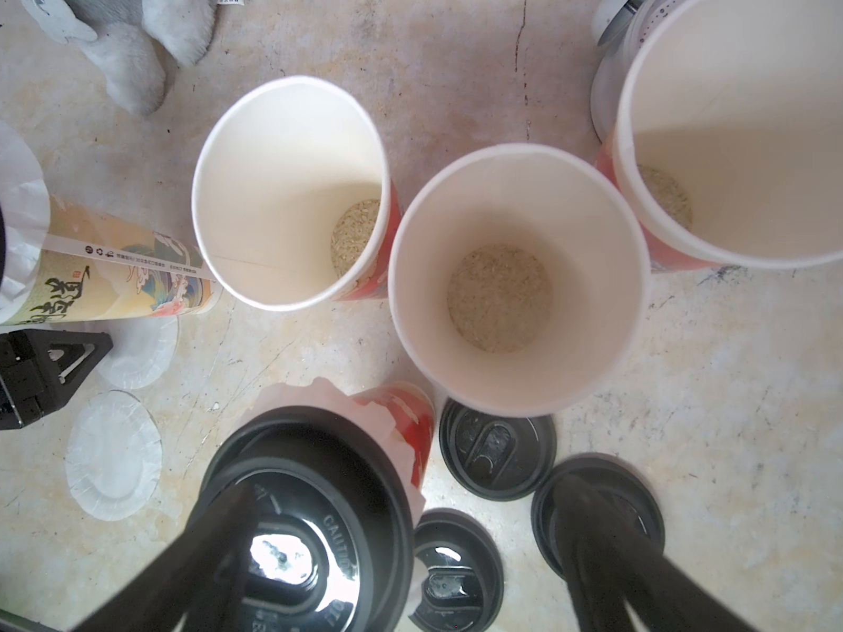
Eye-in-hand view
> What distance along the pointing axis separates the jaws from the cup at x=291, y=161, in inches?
roughly 5.3 in
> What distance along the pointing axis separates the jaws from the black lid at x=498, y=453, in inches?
roughly 5.3 in
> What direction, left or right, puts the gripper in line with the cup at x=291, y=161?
left
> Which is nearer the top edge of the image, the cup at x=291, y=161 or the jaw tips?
the cup at x=291, y=161
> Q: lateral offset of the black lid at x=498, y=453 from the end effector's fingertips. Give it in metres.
right: 0.072 m
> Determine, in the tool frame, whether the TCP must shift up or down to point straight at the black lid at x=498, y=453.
down
